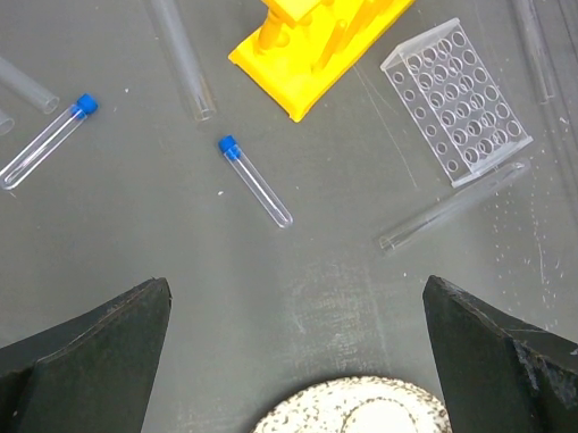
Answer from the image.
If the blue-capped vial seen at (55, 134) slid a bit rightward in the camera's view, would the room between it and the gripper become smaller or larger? Smaller.
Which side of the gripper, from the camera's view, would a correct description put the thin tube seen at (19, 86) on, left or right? Left.
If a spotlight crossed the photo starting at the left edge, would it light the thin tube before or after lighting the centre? Before.
